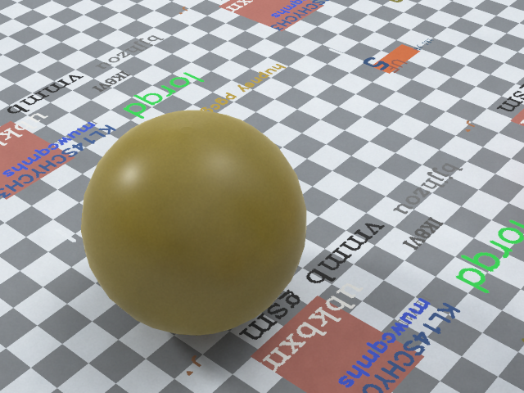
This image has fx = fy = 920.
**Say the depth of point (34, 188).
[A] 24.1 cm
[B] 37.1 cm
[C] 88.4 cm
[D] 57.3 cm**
[B]

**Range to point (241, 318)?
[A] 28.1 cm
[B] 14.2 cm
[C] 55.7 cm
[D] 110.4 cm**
[A]

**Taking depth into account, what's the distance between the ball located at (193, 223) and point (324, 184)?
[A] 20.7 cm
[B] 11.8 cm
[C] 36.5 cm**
[B]

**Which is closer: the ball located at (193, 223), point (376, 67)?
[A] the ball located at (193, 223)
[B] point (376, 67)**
[A]

